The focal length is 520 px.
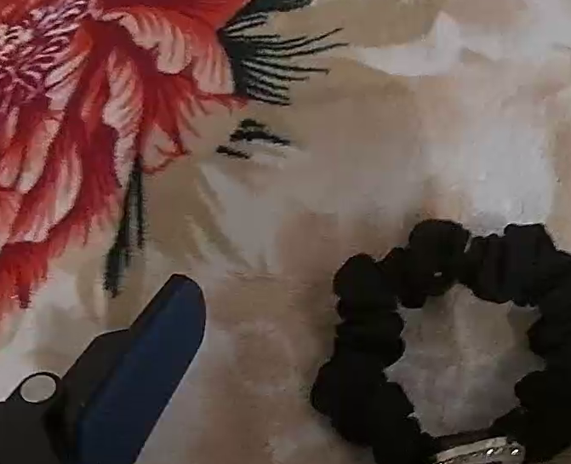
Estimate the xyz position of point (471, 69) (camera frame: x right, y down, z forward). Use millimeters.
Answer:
(62, -55, 164)

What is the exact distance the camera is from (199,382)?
0.13 meters

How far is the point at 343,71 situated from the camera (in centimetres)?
17.3

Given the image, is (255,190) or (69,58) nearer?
(255,190)

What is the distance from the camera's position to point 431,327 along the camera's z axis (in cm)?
12.6

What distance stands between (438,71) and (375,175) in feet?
0.16

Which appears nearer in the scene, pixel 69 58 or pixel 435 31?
pixel 435 31

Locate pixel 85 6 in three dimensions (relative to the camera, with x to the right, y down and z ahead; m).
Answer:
(-0.104, -0.103, 0.230)

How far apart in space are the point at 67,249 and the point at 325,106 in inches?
3.84

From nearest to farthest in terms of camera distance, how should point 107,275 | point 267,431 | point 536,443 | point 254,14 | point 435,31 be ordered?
point 536,443
point 267,431
point 107,275
point 435,31
point 254,14

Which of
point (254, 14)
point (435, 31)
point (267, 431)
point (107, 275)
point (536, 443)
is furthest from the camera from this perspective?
point (254, 14)

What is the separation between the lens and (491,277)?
0.369 ft

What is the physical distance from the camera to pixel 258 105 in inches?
6.78

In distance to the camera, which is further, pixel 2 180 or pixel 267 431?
pixel 2 180

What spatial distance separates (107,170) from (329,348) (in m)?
0.10

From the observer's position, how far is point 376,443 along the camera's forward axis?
10.4 centimetres

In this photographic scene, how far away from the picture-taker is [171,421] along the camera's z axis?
0.13 metres

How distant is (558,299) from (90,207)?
5.57 inches

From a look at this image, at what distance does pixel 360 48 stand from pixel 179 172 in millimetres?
77

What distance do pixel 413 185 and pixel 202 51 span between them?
9.9 cm

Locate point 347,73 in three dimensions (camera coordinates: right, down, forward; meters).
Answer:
(0.020, -0.054, 0.172)

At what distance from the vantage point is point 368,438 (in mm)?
106

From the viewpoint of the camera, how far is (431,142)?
152mm
